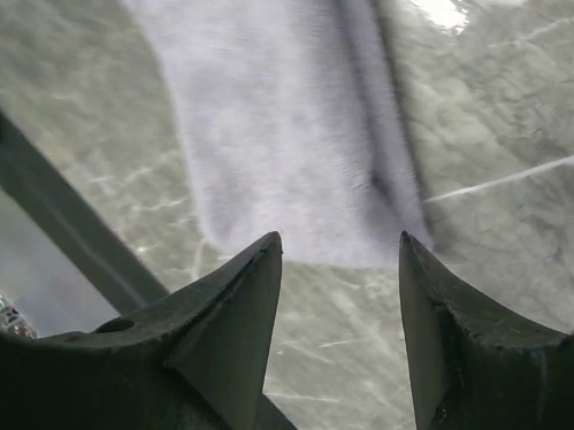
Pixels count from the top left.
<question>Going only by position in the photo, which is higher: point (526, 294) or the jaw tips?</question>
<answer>The jaw tips.</answer>
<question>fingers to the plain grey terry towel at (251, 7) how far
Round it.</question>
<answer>12 cm.</answer>
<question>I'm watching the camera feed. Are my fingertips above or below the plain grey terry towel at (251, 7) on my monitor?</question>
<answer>Below.</answer>
